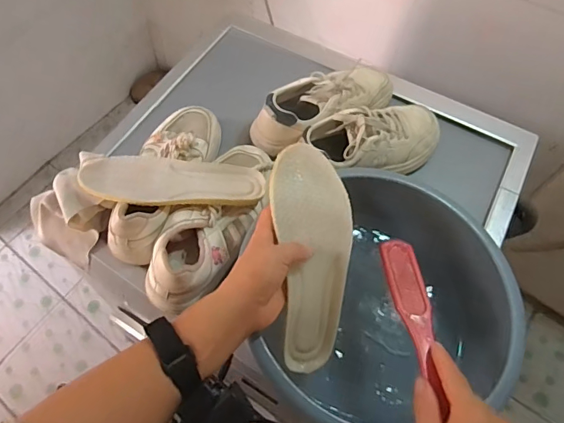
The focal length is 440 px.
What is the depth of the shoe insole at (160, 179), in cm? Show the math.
Edges: (77, 176), (265, 187)
Actual size ~ 24.9 cm
Apparent size = sqrt((265 - 77)**2 + (187 - 176)**2) = 188 px
Depth = focal length * actual size / apparent size = 440 * 24.9 / 188 = 58.3 cm
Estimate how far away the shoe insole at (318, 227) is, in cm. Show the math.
Edges: (302, 142), (322, 366)
Actual size ~ 24.2 cm
Apparent size = sqrt((322 - 302)**2 + (366 - 142)**2) = 225 px
Depth = focal length * actual size / apparent size = 440 * 24.2 / 225 = 47.3 cm
